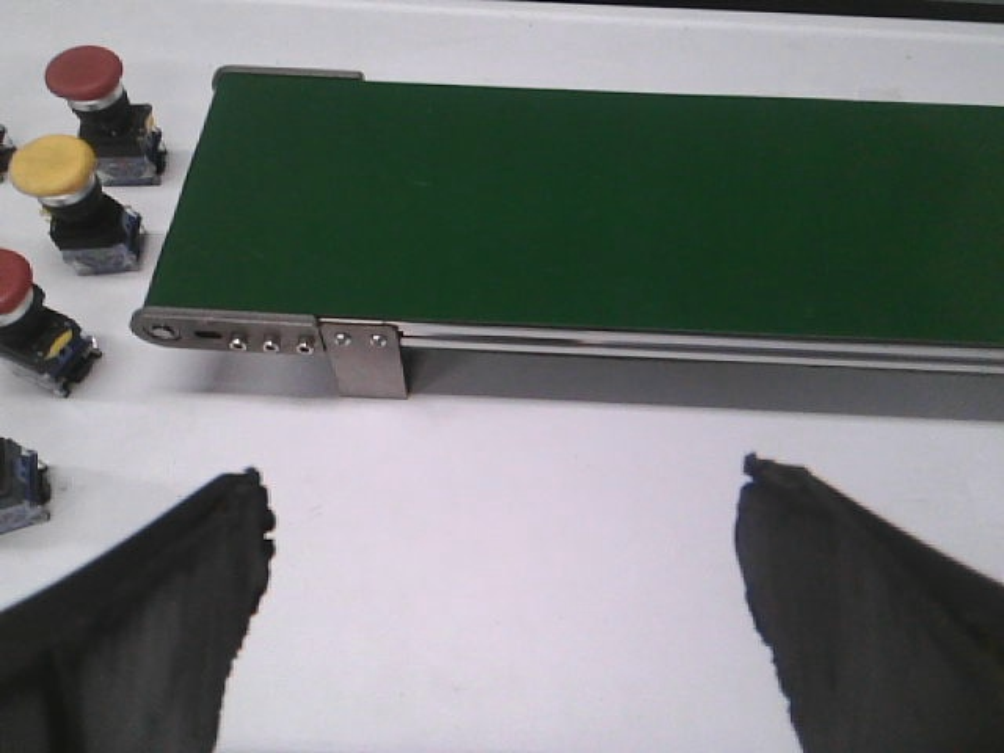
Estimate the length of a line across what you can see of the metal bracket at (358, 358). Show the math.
Actual size ~ 3.3 cm
Opposite edges: (330, 358), (400, 358)
Size in pixels = 400 - 330 = 70 px
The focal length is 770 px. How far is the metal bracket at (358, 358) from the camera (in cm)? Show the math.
Distance = focal length * actual size / size in pixels = 770 * 3.3 / 70 = 36.3 cm
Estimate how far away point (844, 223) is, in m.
0.367
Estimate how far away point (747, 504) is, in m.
0.116
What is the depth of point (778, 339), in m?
0.339
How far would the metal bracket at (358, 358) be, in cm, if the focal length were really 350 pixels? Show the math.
Distance = focal length * actual size / size in pixels = 350 * 3.3 / 70 = 16.5 cm
